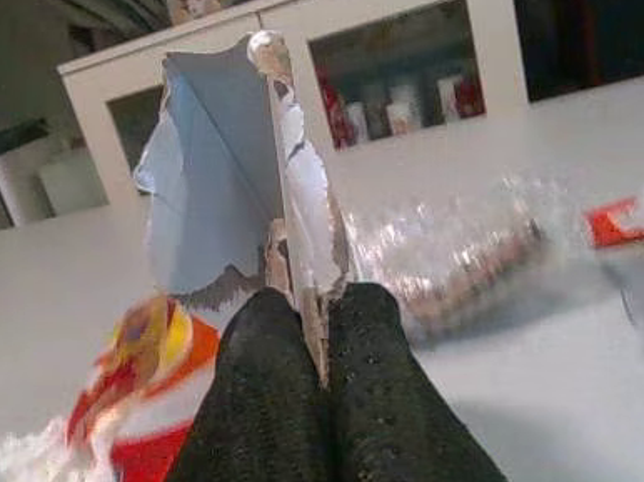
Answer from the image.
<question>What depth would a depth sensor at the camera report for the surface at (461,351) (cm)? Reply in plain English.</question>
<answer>30.3 cm or so.</answer>
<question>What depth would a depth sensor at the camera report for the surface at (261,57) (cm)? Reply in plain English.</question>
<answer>12.0 cm or so.</answer>
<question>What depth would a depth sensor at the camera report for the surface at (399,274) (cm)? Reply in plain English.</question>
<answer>30.5 cm or so.</answer>
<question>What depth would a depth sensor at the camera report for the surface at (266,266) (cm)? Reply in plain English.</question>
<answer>12.9 cm or so.</answer>
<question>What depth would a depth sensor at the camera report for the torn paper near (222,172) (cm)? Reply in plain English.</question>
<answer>12.9 cm or so.</answer>
